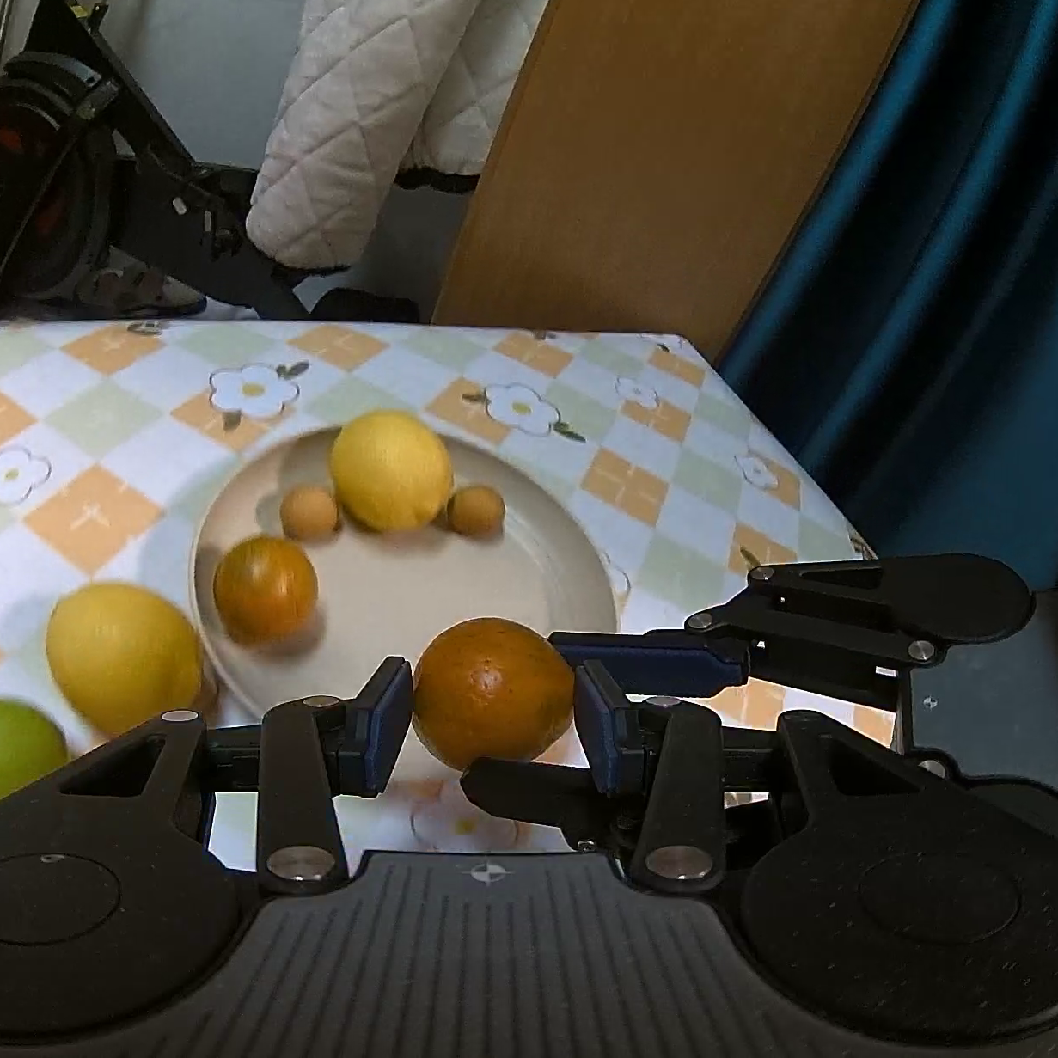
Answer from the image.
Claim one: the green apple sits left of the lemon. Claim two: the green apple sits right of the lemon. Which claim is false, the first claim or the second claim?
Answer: The second claim
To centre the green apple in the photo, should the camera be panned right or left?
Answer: Left
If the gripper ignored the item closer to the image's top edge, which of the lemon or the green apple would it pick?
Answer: The green apple
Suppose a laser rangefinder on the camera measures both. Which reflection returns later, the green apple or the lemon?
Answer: The lemon
